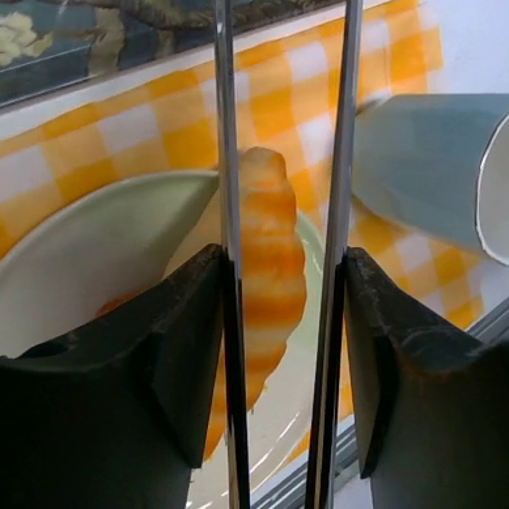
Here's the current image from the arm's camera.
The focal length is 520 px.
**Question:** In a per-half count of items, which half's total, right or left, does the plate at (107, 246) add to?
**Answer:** Left

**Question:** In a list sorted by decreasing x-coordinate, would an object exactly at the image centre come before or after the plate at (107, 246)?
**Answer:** Before

